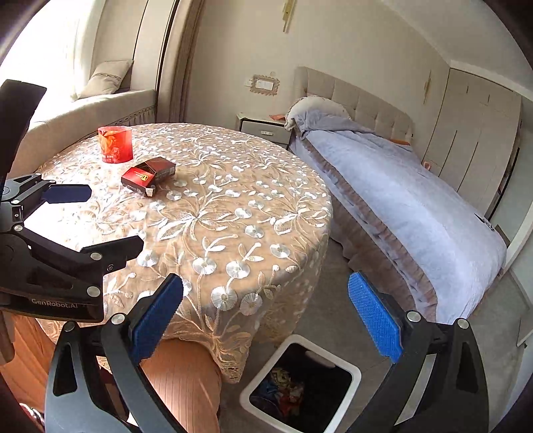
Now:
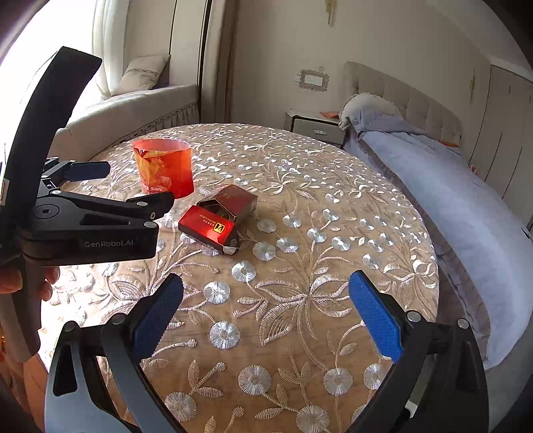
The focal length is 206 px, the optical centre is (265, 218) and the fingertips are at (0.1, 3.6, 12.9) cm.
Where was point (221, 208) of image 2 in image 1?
[148, 167]
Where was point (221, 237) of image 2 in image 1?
[144, 182]
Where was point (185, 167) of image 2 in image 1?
[128, 142]
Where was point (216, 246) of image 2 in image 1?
[141, 189]
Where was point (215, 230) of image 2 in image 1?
[141, 179]
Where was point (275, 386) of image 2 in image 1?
[159, 263]
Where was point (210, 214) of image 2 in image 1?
[140, 170]
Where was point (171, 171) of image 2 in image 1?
[119, 144]
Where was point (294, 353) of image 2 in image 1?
[177, 247]
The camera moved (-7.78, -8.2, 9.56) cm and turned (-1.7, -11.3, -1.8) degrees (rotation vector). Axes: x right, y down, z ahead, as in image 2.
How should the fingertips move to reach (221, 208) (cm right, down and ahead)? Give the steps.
In image 1: (148, 167)
Lens distortion: too large to triangulate
Estimated depth: about 20.9 cm
Right of the camera: about -4.6 cm
Down from the camera: about -1.1 cm
Offset = (right, down, depth) - fingertips = (-4.6, -1.1, 20.9) - (0.1, 3.6, 12.9) = (-4.7, -4.7, 8.0) cm
Between the fingers? no
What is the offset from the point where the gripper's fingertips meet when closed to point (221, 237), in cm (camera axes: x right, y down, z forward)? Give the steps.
In image 1: (144, 182)
Lens distortion: too large to triangulate
Estimated depth: about 19.1 cm
Right of the camera = (x - centre x) * depth / focal length = (221 - 265) * 19.1 / 206 = -4.1 cm
Down from the camera = (y - centre y) * depth / focal length = (237 - 218) * 19.1 / 206 = 1.8 cm
Offset = (right, down, depth) - fingertips = (-4.1, 1.8, 19.1) - (0.1, 3.6, 12.9) = (-4.2, -1.8, 6.2) cm
Between the fingers? no
